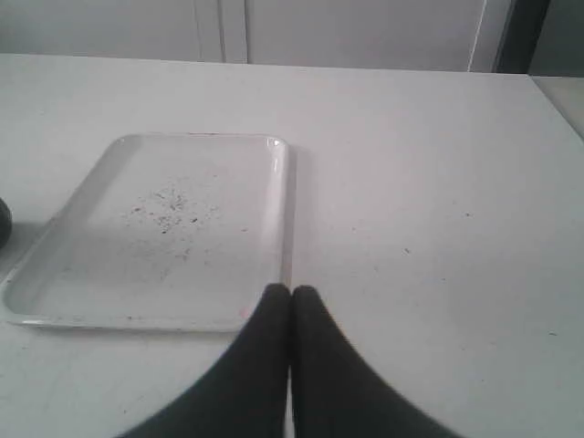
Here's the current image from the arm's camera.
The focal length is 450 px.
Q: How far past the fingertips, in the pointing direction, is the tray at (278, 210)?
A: around 275 mm
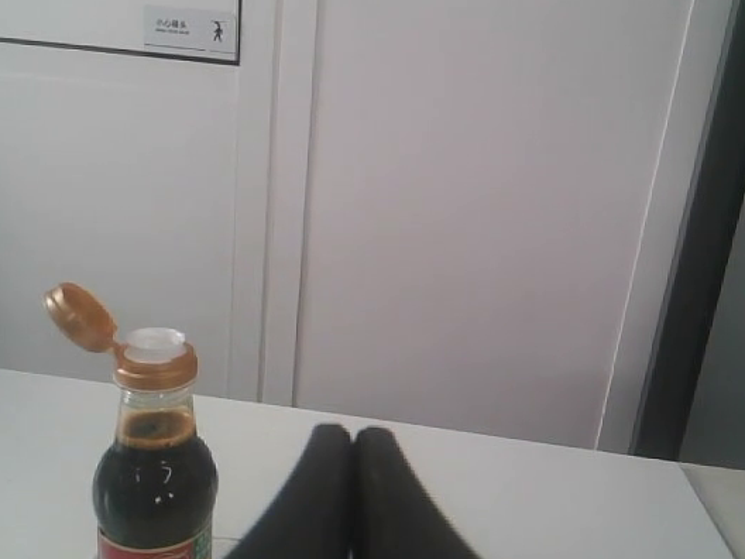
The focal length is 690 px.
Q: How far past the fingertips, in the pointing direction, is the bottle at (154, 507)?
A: around 200 mm
